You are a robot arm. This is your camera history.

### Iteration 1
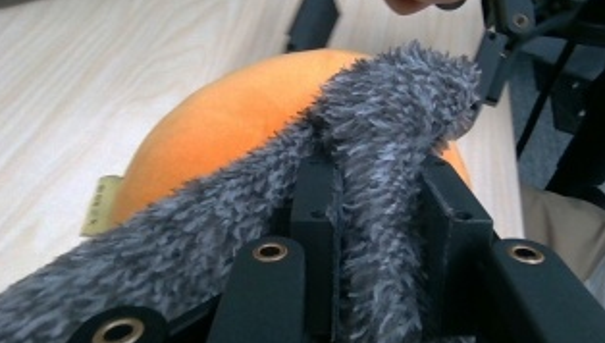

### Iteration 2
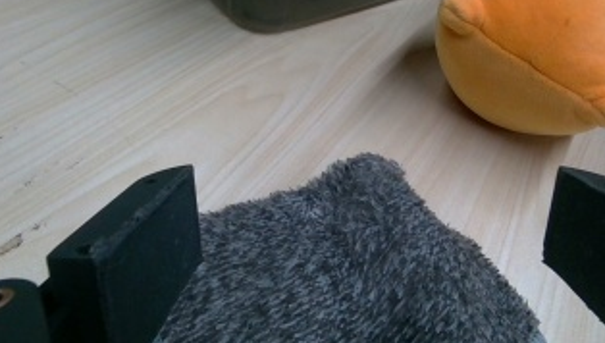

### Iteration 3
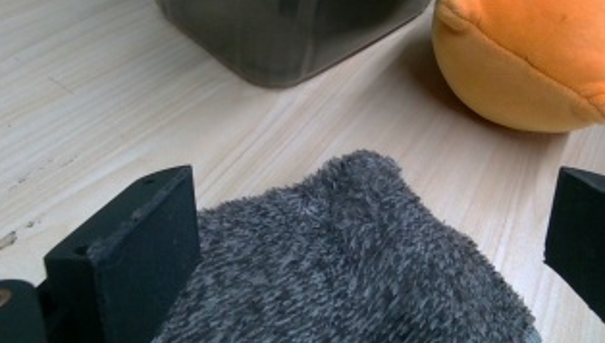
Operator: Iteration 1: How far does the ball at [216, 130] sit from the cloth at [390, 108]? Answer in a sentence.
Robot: It's about 50 mm.
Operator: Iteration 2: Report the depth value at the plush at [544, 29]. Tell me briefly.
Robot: Roughly 196 mm from the viewpoint.
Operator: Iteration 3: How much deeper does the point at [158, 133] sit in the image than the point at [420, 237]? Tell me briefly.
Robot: Close to 77 mm.
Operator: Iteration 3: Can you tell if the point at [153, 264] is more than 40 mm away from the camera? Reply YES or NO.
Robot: YES.
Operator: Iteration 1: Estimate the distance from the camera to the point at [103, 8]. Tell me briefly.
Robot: 306 mm, roughly.
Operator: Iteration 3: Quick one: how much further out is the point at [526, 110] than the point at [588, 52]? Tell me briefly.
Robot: Around 29 mm, I think.
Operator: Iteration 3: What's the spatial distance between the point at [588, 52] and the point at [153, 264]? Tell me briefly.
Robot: ~216 mm
